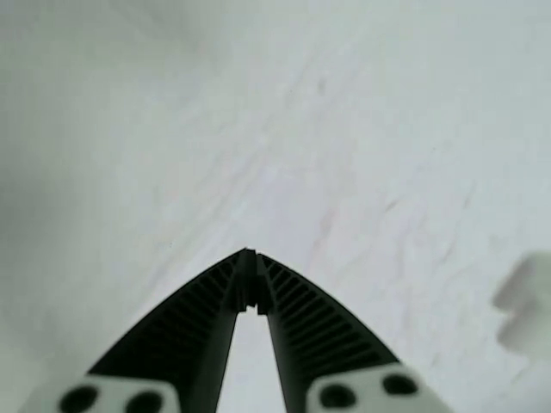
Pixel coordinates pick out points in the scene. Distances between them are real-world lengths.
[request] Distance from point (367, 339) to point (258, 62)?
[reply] ~6.5 in
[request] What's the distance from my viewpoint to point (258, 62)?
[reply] ~8.3 in
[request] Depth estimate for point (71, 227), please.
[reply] ~8.4 in
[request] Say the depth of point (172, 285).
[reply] ~8.9 in
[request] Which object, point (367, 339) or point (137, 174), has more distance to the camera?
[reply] point (137, 174)
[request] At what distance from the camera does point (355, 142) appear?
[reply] ~8.8 in
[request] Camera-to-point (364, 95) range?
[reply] ~8.6 in
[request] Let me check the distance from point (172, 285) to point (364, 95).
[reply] ~6.1 in
